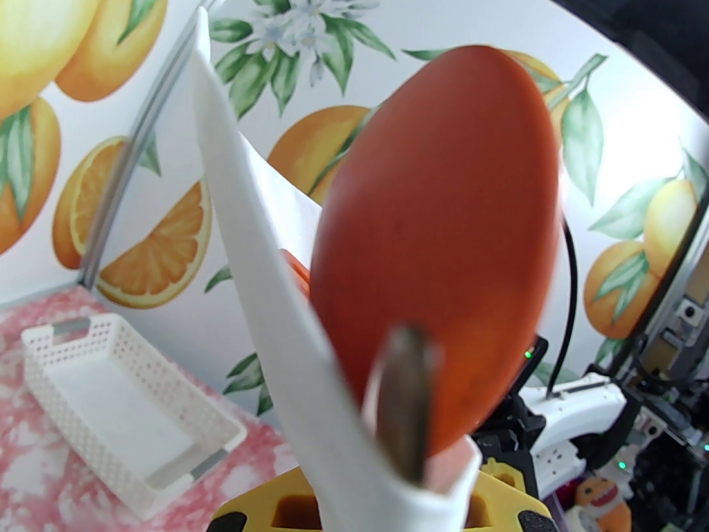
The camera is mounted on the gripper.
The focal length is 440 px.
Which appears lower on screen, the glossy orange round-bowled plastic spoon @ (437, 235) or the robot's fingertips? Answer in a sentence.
The robot's fingertips are lower in the picture.
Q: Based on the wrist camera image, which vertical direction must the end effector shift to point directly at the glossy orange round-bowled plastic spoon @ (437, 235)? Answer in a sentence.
To aim directly at the glossy orange round-bowled plastic spoon @ (437, 235), the end effector must shift, in its own camera frame, up.
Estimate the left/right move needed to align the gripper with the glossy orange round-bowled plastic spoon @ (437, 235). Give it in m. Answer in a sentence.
To line the gripper up with the glossy orange round-bowled plastic spoon @ (437, 235), it needs to move 0.016 m right.
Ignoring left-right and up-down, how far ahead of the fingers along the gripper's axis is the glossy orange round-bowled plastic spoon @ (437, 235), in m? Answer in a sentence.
The forward distance from the fingertips along the approach axis to the glossy orange round-bowled plastic spoon @ (437, 235) is 0.007 m.
